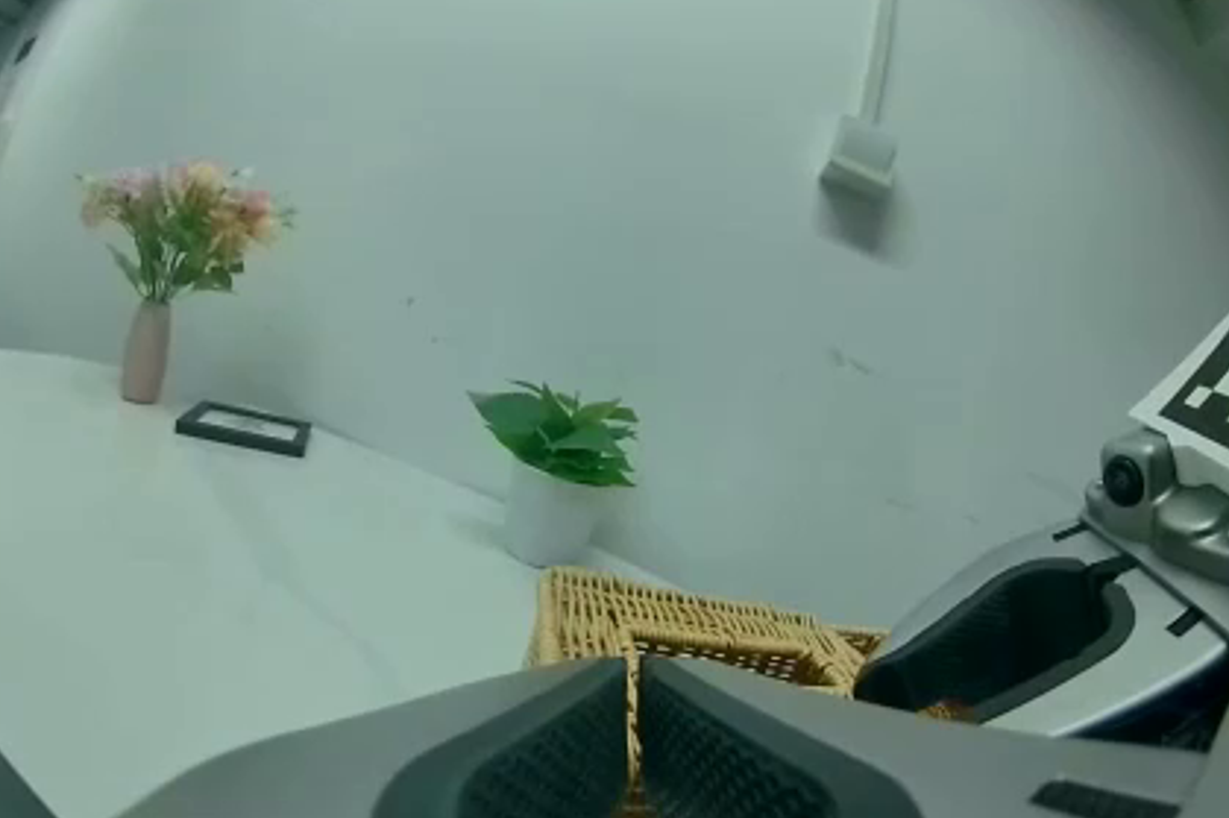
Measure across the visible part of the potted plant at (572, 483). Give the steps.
True size: about 15.8 cm
Edge pixels: (550, 389), (586, 543)
Size in the image = sqrt((586 - 550)^2 + (543 - 389)^2) = 158 px
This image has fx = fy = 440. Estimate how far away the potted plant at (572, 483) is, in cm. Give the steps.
Distance = focal length * true size / size in the image = 440 * 15.8 / 158 = 44.0 cm
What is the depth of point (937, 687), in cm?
13.2
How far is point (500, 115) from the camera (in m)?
0.550
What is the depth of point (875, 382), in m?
0.559
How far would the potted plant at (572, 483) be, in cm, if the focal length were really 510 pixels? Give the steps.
Distance = focal length * true size / size in the image = 510 * 15.8 / 158 = 51.0 cm
